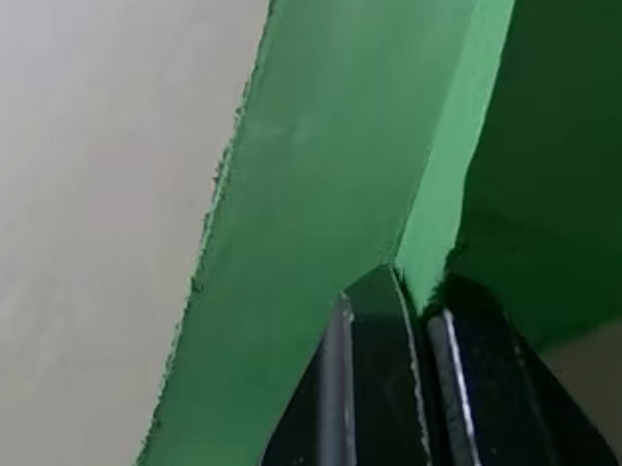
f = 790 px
When pixel (252, 80) and pixel (393, 224) are compared by distance to the camera, the closer is pixel (393, 224).
In this image, the depth of pixel (100, 411) is roughly 0.13 m.
Seen from the camera, pixel (70, 170) lies further off than pixel (280, 26) by about 0.02 m.
